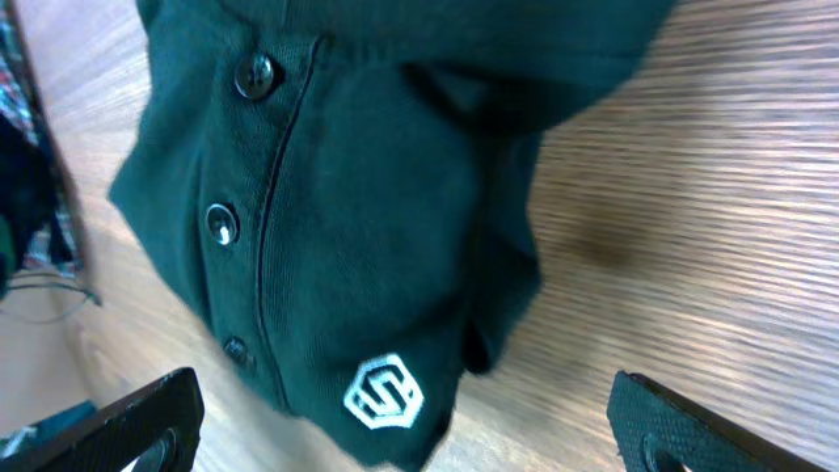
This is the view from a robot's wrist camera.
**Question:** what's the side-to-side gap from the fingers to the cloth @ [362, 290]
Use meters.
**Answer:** Left 0.013 meters

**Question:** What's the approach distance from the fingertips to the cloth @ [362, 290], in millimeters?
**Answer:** 17 millimeters

